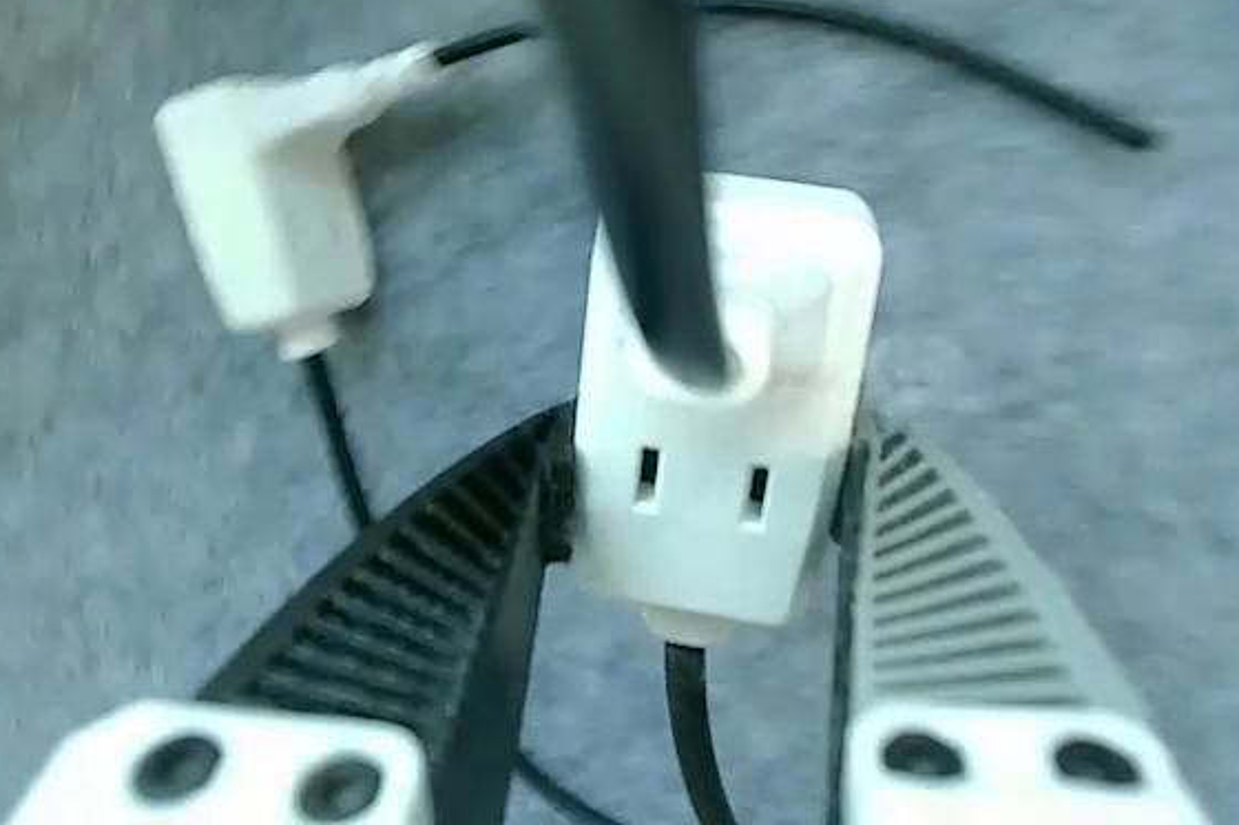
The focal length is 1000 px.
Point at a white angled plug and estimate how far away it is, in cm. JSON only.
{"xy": [273, 217], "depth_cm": 19.5}
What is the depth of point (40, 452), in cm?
27.8
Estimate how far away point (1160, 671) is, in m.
0.168
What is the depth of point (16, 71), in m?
0.257
